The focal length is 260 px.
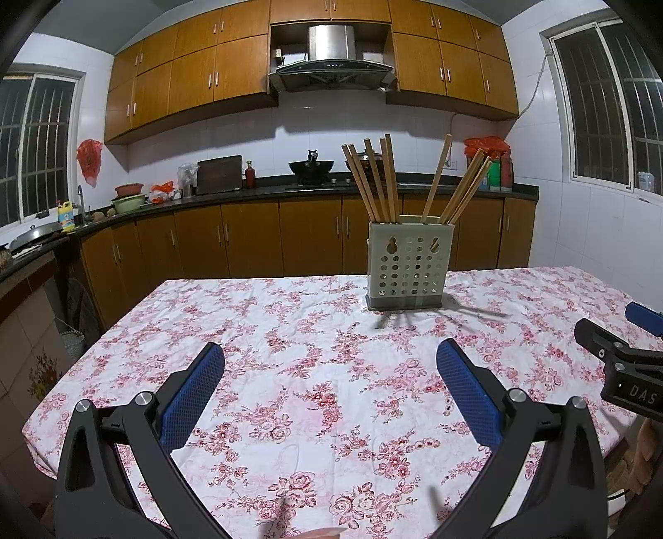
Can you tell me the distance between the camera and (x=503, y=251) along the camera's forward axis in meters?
1.630

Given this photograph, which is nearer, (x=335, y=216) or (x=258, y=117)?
(x=335, y=216)

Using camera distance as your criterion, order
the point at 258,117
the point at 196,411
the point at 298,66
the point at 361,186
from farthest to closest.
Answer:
the point at 258,117 > the point at 298,66 > the point at 361,186 > the point at 196,411

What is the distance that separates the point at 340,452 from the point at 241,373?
151 millimetres

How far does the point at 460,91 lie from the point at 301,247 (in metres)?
1.699

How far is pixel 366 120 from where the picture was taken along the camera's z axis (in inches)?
72.32

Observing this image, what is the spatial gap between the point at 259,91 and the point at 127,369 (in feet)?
5.931

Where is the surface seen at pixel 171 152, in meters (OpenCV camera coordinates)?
(-1.471, -1.075, 1.851)

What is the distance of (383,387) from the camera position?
0.251 meters

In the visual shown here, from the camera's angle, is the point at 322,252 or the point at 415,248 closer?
the point at 415,248

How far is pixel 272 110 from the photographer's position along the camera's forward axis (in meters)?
1.787

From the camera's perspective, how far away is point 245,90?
1.399 meters

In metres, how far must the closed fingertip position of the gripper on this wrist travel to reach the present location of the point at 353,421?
0.137

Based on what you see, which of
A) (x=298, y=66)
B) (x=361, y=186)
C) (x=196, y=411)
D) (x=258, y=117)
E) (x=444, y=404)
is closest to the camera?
(x=196, y=411)

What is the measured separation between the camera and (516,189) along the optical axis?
1710 millimetres

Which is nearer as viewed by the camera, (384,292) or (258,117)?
(384,292)

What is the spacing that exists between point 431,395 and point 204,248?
5.486 feet

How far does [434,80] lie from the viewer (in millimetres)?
1389

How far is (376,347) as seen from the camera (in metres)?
0.320

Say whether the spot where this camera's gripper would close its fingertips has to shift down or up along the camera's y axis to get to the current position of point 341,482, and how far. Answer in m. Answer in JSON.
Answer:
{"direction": "down", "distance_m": 0.132}

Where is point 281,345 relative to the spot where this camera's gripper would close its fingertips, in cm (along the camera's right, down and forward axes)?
(-6.6, 6.7, 19.6)

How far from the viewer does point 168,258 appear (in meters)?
1.589

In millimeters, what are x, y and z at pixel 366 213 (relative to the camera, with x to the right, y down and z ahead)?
(221, -340, 1536)

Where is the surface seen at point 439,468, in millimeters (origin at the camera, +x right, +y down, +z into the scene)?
(90, 165, 149)

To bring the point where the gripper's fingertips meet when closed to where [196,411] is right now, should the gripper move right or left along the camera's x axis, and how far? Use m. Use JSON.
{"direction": "left", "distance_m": 0.052}

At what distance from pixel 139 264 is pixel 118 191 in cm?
80.8

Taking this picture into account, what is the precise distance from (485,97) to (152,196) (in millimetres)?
2924
